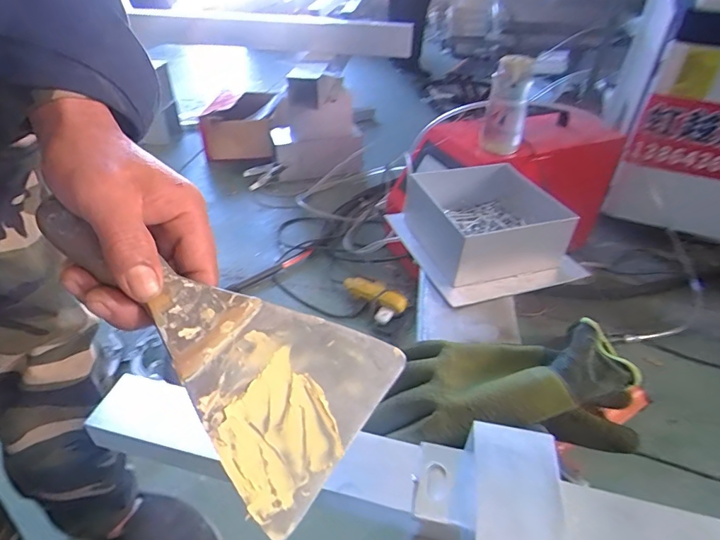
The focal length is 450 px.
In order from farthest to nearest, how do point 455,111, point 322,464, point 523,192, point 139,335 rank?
point 455,111 → point 139,335 → point 523,192 → point 322,464

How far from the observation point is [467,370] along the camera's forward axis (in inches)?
14.72

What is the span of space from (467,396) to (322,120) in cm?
141.9

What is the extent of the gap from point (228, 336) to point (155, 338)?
79.4 cm

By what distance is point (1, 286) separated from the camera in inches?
15.85

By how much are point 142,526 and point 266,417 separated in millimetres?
583

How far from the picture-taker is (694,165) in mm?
1213

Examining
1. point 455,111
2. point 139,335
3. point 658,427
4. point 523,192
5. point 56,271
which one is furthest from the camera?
point 455,111

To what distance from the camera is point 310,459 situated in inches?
9.14

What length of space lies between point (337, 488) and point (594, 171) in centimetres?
130.1

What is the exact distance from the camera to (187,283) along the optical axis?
0.834 ft

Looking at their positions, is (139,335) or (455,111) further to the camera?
(455,111)

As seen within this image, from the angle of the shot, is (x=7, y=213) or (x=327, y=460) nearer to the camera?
(x=327, y=460)

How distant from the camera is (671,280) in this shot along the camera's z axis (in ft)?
3.686

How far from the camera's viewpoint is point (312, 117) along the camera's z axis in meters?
1.599

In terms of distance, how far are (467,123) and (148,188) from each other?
3.251 feet

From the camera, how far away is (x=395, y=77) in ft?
8.293

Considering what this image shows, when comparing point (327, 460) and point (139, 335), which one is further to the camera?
point (139, 335)

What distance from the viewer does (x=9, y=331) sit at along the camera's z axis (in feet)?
1.410

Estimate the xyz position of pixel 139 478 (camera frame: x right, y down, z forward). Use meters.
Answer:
(-0.357, 0.337, 0.726)

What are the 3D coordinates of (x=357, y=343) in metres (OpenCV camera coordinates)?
(-0.001, 0.043, 0.263)

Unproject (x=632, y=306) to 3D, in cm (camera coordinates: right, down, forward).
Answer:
(71.6, 9.6, 117.8)

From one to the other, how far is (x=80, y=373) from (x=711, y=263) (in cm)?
143.0
